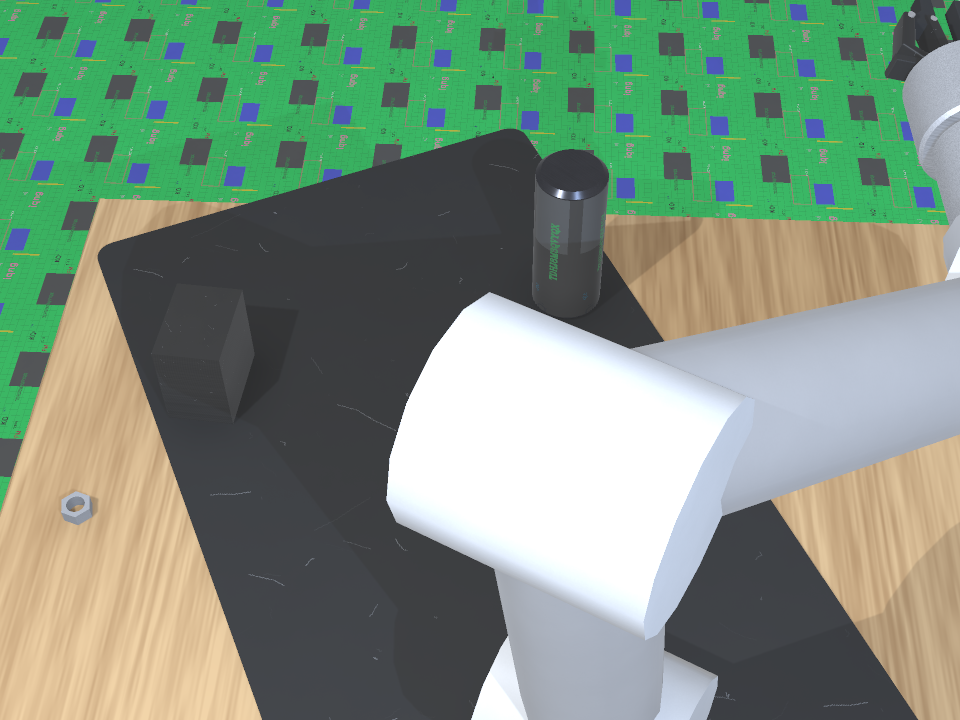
farther item, the can located at <569, 232> vs point <415, 84> - point <415, 84>
measured depth of point <93, 237> - 121.1 cm
point <520, 378> distance from lens - 52.2 cm
distance the can located at <569, 232> to the nut located at <73, 502> - 40.1 cm
point <93, 237> → point <534, 294> length - 36.9 cm
